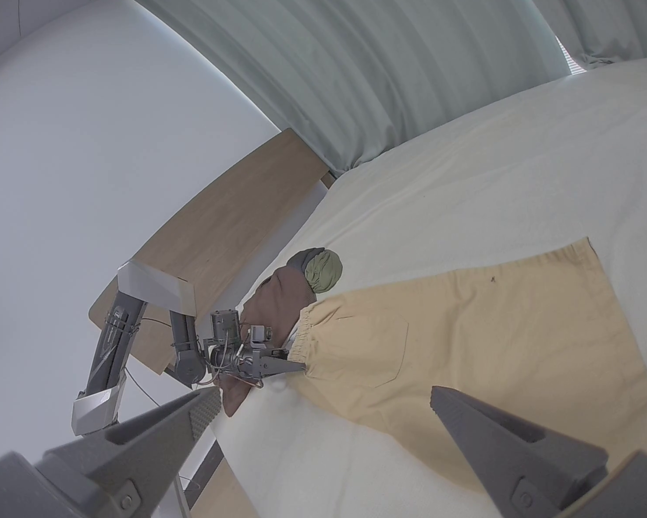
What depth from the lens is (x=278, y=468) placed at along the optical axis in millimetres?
262

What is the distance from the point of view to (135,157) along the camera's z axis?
2.868 ft

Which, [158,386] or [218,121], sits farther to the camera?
[218,121]

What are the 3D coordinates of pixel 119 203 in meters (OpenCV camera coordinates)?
(-0.928, -0.272, 0.812)

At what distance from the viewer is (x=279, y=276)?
0.692 m

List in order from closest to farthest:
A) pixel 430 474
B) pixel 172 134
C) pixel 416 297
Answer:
pixel 430 474 → pixel 416 297 → pixel 172 134

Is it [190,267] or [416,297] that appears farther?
[190,267]

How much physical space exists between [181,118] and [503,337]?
1.571 metres

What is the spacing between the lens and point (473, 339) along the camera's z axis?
0.753ft

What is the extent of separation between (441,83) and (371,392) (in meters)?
1.252

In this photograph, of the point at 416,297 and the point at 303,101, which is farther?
the point at 303,101

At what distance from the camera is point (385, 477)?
6.98 inches

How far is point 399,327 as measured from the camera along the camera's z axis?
31.3 cm

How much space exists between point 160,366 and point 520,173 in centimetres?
128.3

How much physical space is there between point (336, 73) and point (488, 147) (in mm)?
924

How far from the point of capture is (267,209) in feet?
3.888

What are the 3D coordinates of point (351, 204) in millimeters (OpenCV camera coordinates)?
(112, -219, 904)

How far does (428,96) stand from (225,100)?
117.8 centimetres

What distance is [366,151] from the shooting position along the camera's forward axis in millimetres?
1299

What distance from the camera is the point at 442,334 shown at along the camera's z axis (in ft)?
0.857

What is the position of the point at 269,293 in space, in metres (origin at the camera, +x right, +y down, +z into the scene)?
(-0.153, 0.097, 0.625)

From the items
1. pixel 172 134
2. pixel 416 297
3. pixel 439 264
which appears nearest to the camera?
pixel 416 297

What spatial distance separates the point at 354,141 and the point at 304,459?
1440 mm
